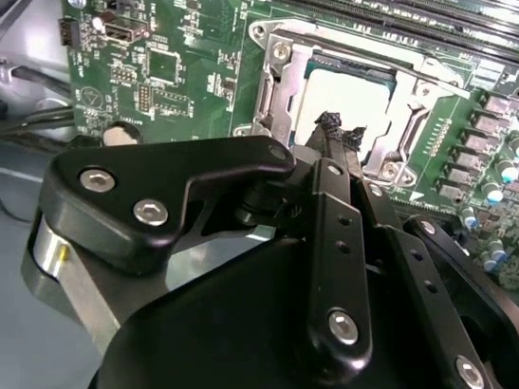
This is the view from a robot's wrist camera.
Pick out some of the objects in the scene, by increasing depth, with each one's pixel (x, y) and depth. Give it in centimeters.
- cylindrical capacitor: [99, 22]; 16.9 cm
- cylindrical capacitor: [509, 173]; 18.9 cm
- cylindrical capacitor: [493, 194]; 19.7 cm
- cylindrical capacitor: [468, 216]; 20.8 cm
- black cable: [23, 72]; 21.7 cm
- cylindrical capacitor: [495, 248]; 22.0 cm
- cylindrical capacitor: [489, 264]; 22.3 cm

